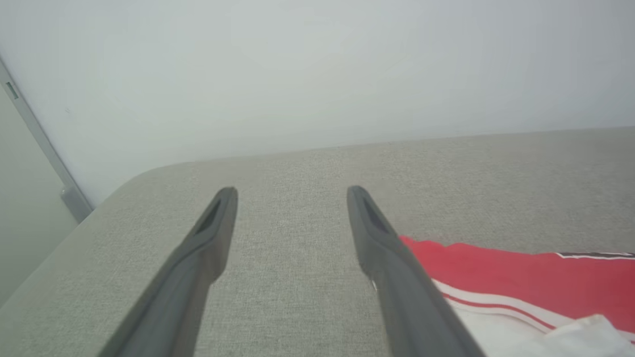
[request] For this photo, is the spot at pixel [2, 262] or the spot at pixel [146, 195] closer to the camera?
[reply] the spot at pixel [146, 195]
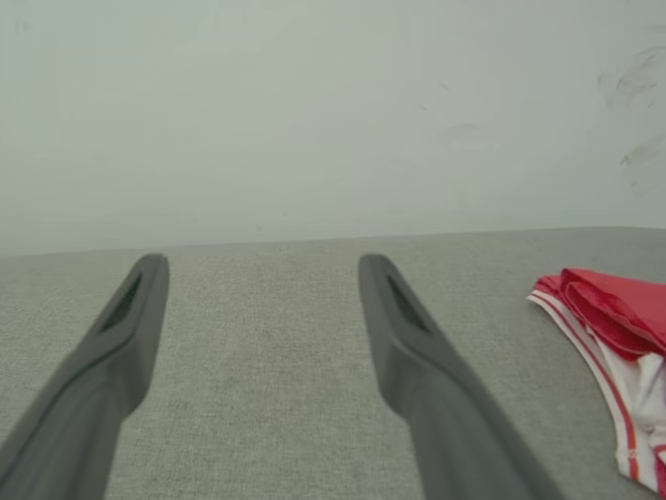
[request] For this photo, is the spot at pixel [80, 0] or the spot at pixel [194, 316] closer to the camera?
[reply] the spot at pixel [194, 316]
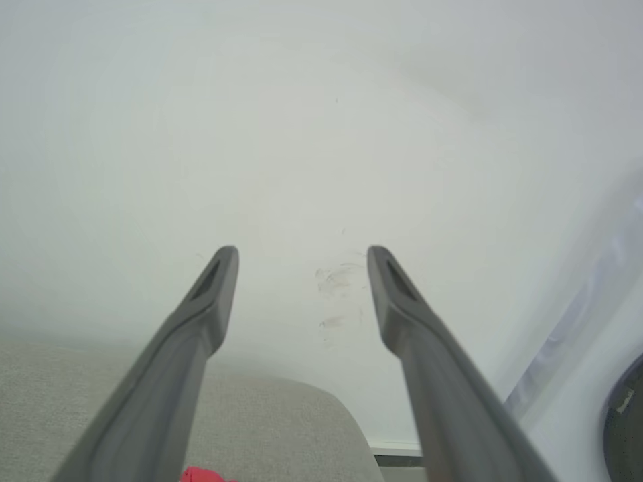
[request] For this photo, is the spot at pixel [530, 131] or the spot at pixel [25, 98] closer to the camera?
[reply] the spot at pixel [25, 98]
